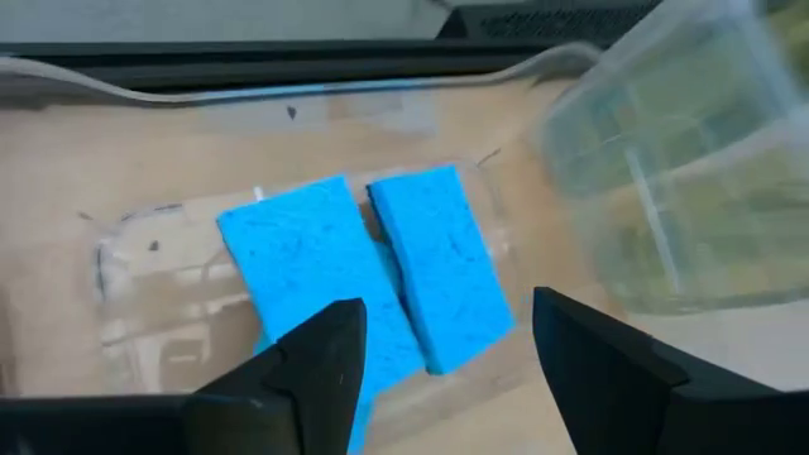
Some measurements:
Operator: tcp to the blue sponge at (462, 320) along the approach axis, how far
Give it in millimeters. Number only.
Robot: 89
Operator: To get the tool pointing straight at the blue sponge at (462, 320), which way do I go and by how much? Give it in millimeters.
Robot: 18 right and 62 down
